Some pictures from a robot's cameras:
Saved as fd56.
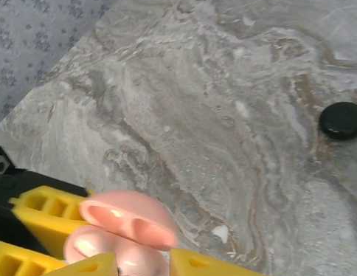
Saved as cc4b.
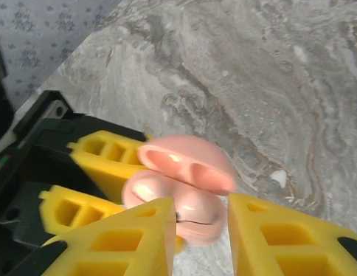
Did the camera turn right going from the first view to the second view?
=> no
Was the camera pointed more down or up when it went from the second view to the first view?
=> up
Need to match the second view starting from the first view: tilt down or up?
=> down
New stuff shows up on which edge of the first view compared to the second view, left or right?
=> right
